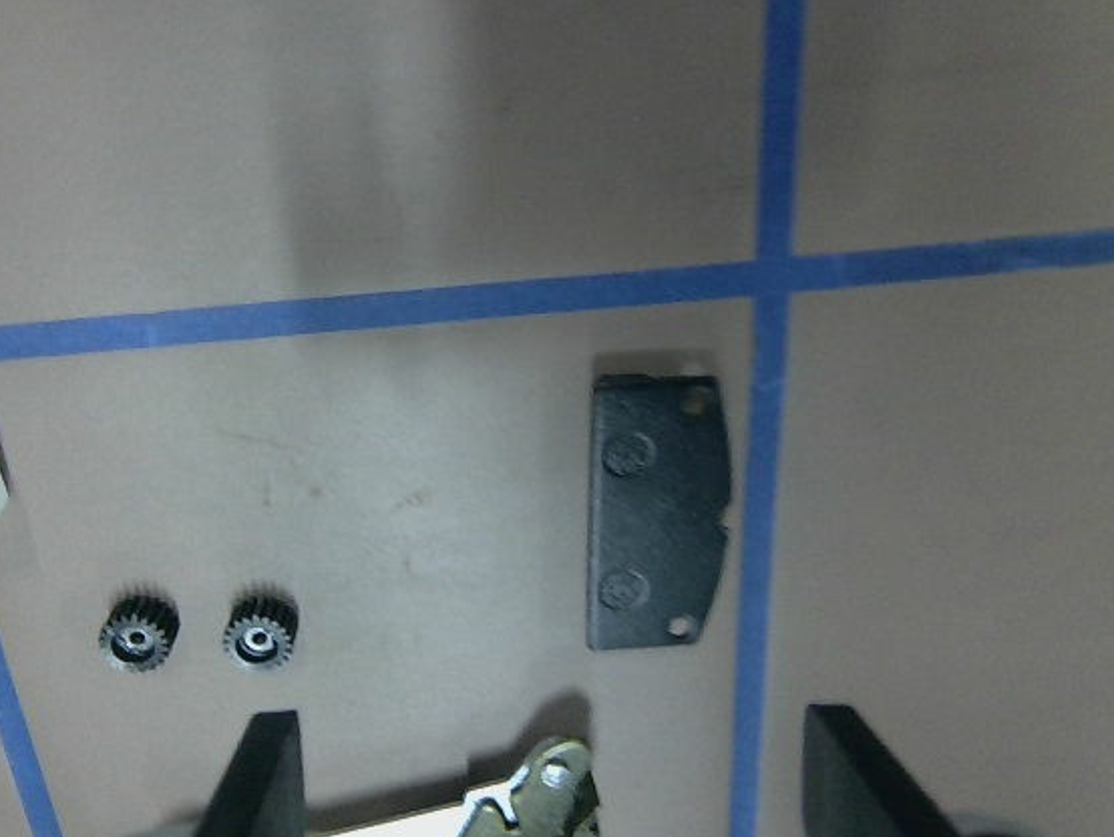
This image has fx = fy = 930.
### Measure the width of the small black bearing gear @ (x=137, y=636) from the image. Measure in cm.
Somewhere near 2.2 centimetres.

